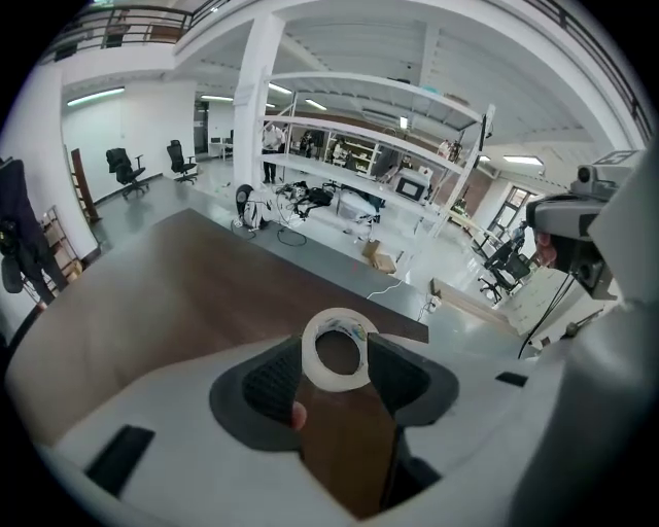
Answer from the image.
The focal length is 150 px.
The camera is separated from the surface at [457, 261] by 317.2 centimeters.
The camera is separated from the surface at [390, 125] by 425.9 centimeters.
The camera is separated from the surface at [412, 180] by 119.2 centimeters.
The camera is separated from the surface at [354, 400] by 18.2 centimeters.
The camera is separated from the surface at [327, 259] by 158.1 centimeters.
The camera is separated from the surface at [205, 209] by 183.9 centimeters.
